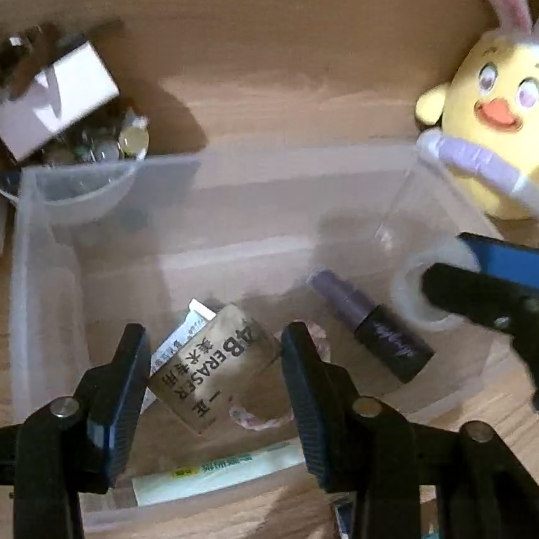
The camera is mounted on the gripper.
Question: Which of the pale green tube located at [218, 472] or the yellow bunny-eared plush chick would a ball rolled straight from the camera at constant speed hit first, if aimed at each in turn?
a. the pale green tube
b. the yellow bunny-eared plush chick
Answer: a

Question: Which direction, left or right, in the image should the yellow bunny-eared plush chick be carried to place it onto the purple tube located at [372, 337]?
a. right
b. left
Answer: b

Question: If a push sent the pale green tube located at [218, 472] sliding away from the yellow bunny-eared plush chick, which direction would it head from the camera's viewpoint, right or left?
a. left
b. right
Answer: a

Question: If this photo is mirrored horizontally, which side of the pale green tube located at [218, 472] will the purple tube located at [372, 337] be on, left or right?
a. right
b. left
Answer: b

